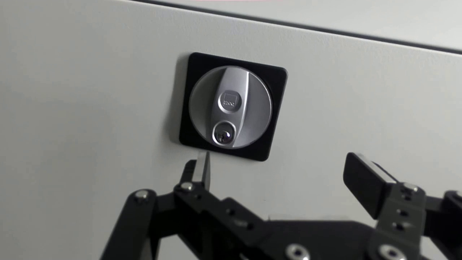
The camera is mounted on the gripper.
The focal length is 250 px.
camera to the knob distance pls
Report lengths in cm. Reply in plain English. I'd estimate 22.6cm.
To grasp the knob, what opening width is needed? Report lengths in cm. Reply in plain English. I'd say 7.8cm.
